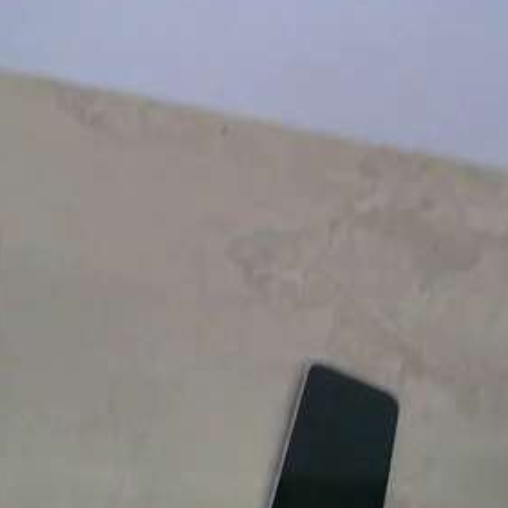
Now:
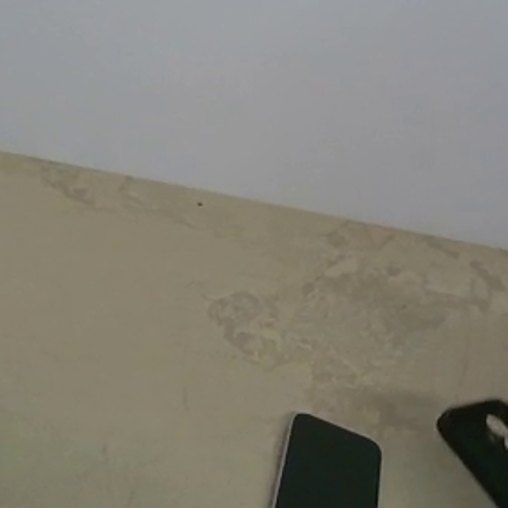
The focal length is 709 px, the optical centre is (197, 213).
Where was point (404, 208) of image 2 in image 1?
[444, 136]
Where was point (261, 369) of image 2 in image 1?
[279, 313]
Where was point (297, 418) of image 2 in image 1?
[312, 368]
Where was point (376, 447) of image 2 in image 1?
[394, 400]
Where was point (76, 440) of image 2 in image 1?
[83, 388]
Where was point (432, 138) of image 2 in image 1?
[480, 62]
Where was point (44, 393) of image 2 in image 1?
[51, 338]
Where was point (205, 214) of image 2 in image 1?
[229, 141]
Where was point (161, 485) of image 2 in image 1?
[168, 437]
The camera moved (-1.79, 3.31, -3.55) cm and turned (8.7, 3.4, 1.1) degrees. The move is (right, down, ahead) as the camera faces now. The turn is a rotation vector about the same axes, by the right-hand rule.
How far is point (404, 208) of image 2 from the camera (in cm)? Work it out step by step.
Same point in image 1: (444, 136)
Lens distortion: small
Without the rotation = (444, 136) rotated by (-8.7, -3.4, -1.1) degrees = (396, 240)
Parallax in y = 240 - 208 = 32 px
Pixels from centre = 240 - 213 = 27 px
Depth = (focal length · move down - pixels from centre · move ahead) / parallax = (709 · 3.31 - 27 · (-3.55)) / 32 = (2346.79 - (-95.85)) / 32 = 2442.64 / 32 = 76.3 cm
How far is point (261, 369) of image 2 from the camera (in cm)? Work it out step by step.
Same point in image 1: (279, 313)
Lens distortion: small
Without the rotation = (279, 313) rotated by (-8.7, -3.4, -1.1) degrees = (242, 424)
Parallax in y = 424 - 369 = 55 px
Pixels from centre = 424 - 213 = 211 px
Depth = (focal length · move down - pixels from centre · move ahead) / parallax = (709 · 3.31 - 211 · (-3.55)) / 55 = (2346.79 - (-749.05)) / 55 = 3095.84 / 55 = 56.3 cm
